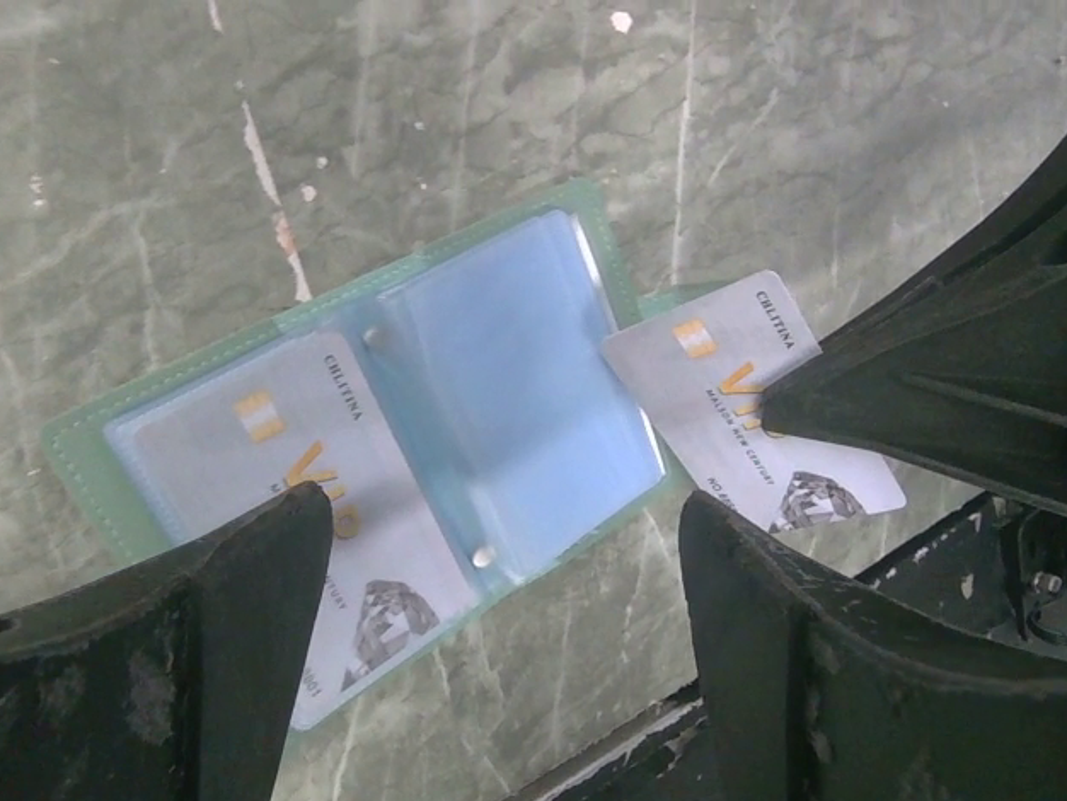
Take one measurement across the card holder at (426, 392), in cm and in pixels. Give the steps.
Physical size ≈ 9.7 cm
Edges: (314, 302), (461, 621)
Size in the image = sqrt((461 - 314)^2 + (621 - 302)^2) = 351 px
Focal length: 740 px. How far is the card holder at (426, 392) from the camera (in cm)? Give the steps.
Distance = focal length * physical size / size in the image = 740 * 9.7 / 351 = 20.5 cm
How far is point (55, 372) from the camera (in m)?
0.167
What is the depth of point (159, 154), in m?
0.171
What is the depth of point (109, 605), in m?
0.084
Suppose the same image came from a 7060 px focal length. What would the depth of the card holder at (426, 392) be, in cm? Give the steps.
Distance = focal length * physical size / size in the image = 7060 * 9.7 / 351 = 195.1 cm
